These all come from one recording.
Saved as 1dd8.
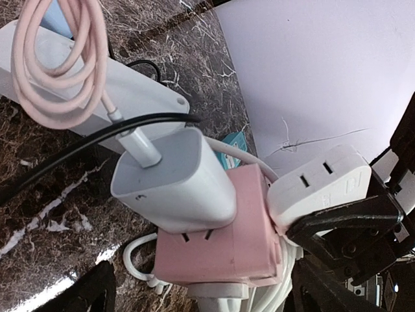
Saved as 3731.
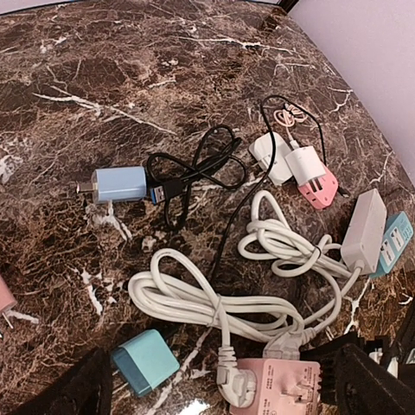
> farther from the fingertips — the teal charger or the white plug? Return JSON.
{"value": "white plug"}
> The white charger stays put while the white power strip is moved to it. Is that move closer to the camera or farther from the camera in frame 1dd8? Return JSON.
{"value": "closer"}
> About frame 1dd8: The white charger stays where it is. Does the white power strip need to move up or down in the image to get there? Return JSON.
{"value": "down"}
